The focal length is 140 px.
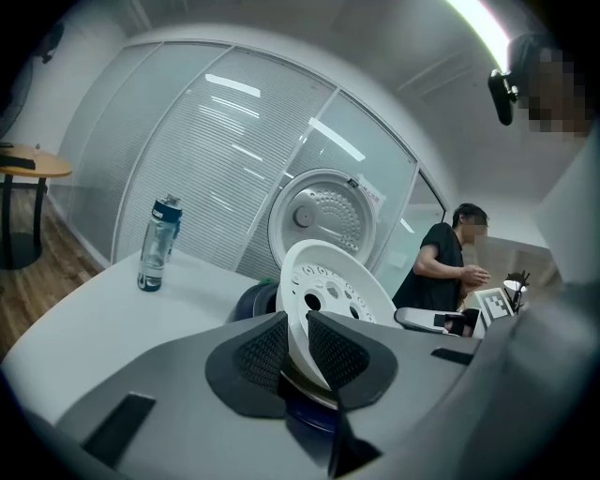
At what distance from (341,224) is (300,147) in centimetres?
85.6

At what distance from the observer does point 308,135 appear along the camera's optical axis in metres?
0.894

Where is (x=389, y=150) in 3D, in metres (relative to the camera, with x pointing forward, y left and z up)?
(1.062, -0.849, 0.858)

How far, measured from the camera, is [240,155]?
0.818 metres

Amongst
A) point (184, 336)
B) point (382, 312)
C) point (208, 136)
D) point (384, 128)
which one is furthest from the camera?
point (384, 128)

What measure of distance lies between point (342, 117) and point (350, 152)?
0.322m

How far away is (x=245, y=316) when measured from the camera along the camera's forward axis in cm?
14.3

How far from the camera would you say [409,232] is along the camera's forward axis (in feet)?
4.338

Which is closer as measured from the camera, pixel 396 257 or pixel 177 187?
pixel 177 187

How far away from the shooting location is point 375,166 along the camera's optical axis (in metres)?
1.053

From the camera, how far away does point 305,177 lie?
0.264m

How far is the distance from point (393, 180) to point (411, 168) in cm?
34.5

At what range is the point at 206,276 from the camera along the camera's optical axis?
502mm

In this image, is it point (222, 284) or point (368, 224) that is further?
point (222, 284)

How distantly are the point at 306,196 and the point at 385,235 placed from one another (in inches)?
46.83

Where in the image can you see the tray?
[330, 282]

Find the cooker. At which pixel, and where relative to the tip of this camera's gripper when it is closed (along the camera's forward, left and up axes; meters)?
(251, 303), offset (0.049, 0.065, -0.021)

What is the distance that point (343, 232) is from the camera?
32.5 centimetres

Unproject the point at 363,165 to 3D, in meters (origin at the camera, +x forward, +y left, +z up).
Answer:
(1.027, -0.529, 0.629)
